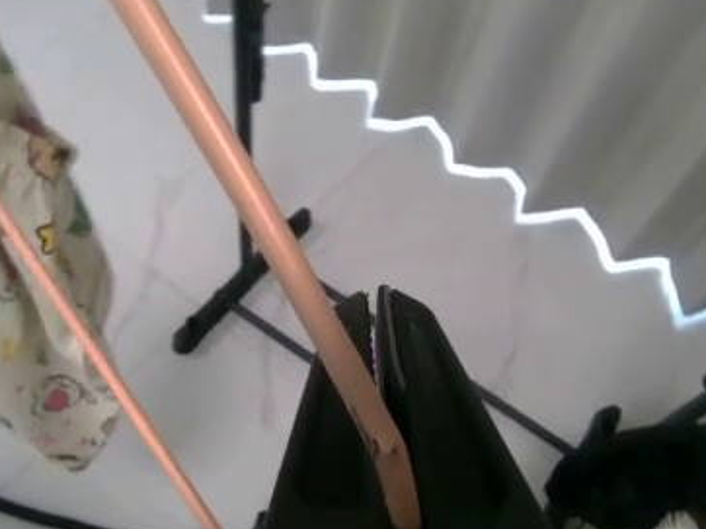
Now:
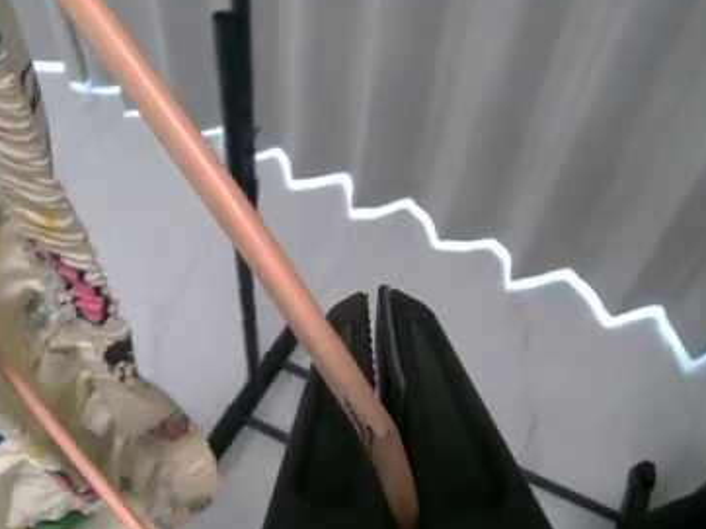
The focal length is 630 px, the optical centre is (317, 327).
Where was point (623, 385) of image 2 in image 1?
[609, 331]
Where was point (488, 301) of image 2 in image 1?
[496, 232]
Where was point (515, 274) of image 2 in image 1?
[527, 207]
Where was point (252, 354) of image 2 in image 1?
[245, 243]
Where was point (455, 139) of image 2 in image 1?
[486, 56]
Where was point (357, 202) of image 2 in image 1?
[378, 111]
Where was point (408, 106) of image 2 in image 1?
[443, 14]
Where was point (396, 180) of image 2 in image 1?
[420, 95]
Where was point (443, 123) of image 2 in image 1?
[476, 38]
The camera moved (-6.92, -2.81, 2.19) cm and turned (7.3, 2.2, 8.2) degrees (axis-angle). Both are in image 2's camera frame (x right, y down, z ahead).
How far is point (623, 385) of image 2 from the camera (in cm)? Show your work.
In image 1: (609, 331)
Lens distortion: small
With the camera's turn undone = (609, 331) rotated by (-7.3, -2.2, -8.2) degrees = (585, 371)
Parallax in x = 585 - 623 = -38 px
Pixels from centre = 585 - 317 = 268 px
Depth = (focal length * move right - pixels from centre * move ahead) / parallax = (630 * (-6.92) - 268 * 2.19) / (-38) = (-4359.6 - 586.92) / (-38) = -4946.52 / (-38) = 130.2 cm
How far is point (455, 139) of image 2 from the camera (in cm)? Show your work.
In image 1: (486, 56)
Lens distortion: small
With the camera's turn undone = (486, 56) rotated by (-7.3, -2.2, -8.2) degrees = (421, 130)
Parallax in x = 421 - 455 = -34 px
Pixels from centre = 421 - 317 = 104 px
Depth = (focal length * move right - pixels from centre * move ahead) / parallax = (630 * (-6.92) - 104 * 2.19) / (-34) = (-4359.6 - 227.76) / (-34) = -4587.36 / (-34) = 134.9 cm
